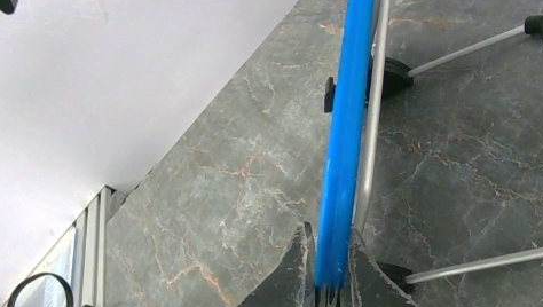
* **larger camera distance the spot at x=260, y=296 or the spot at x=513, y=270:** spot at x=513, y=270
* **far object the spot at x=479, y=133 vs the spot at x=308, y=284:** spot at x=479, y=133
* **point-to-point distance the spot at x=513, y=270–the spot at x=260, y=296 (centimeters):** 18
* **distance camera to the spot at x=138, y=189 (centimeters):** 64
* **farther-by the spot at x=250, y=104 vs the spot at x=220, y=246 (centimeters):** 9
